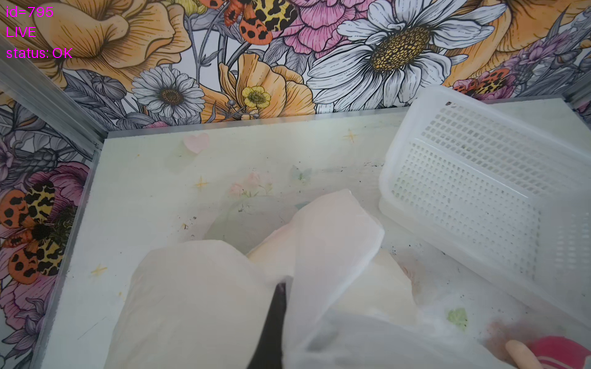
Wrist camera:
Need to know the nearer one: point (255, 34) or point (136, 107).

point (255, 34)

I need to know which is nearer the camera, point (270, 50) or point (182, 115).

point (270, 50)

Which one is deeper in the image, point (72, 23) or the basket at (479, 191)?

the basket at (479, 191)

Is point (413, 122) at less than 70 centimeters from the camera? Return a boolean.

true

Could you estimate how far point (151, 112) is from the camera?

44.3 centimeters

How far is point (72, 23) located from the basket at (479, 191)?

72.8 centimeters

